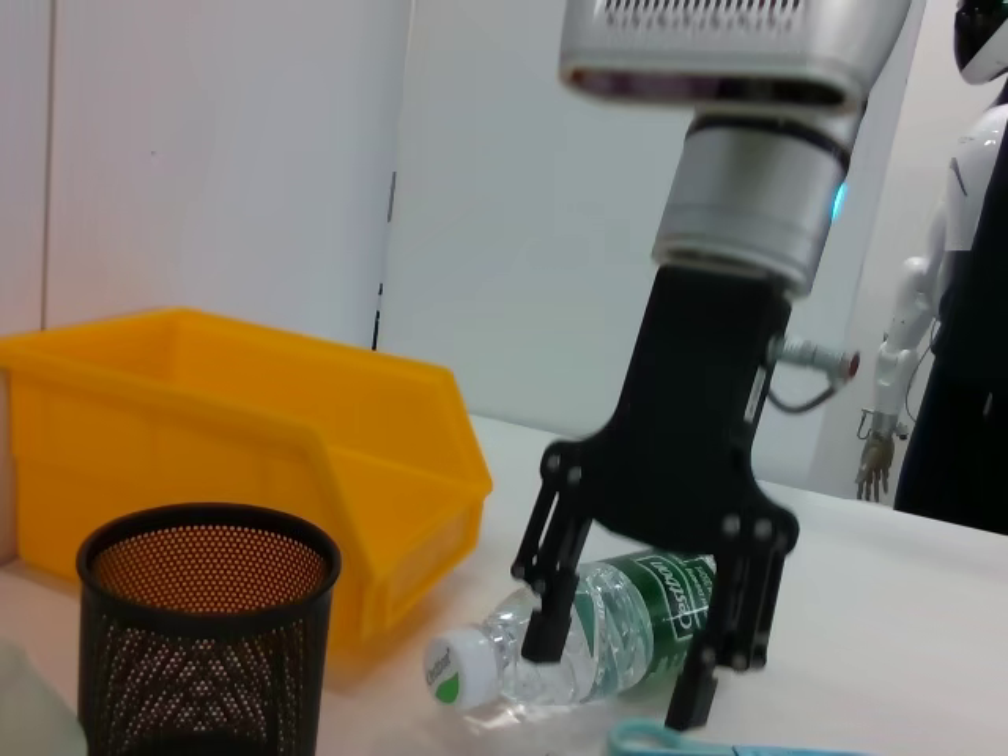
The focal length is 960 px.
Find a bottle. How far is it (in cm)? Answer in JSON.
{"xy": [638, 613], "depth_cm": 43.5}
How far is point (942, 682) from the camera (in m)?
0.512
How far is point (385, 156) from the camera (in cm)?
83.5
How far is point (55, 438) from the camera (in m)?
0.463
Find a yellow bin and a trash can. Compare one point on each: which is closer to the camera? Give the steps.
Yellow bin: pixel (145, 410), depth ≈ 43.6 cm
Trash can: pixel (208, 597), depth ≈ 35.7 cm
Compare the depths: 35.7 < 43.6
Answer: trash can
